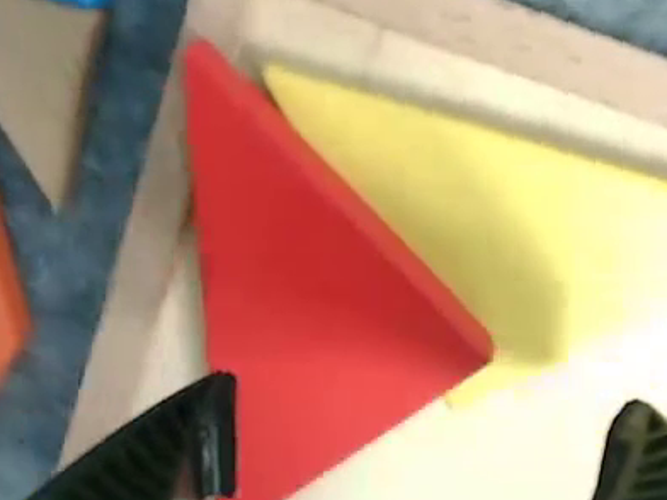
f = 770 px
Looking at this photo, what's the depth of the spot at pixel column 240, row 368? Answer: Roughly 5.4 in.
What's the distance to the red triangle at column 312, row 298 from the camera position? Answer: Roughly 5.0 in.
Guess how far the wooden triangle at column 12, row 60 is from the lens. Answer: Roughly 4.9 in.
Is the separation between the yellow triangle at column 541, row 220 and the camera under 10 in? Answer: Yes.
